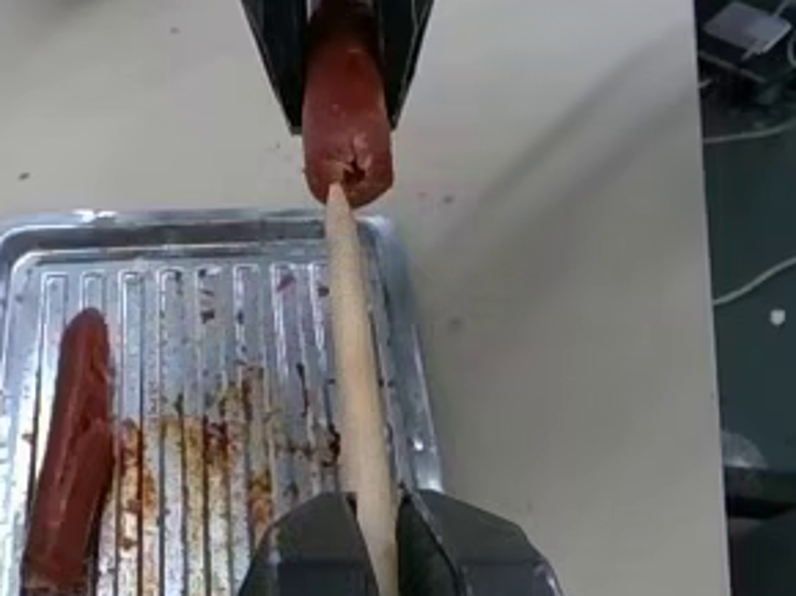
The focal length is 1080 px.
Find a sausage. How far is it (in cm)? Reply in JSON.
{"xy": [347, 138], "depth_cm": 17.2}
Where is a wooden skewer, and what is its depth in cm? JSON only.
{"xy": [366, 471], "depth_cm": 10.4}
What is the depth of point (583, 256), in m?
0.358
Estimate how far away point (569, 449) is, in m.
0.315
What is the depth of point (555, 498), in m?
0.305
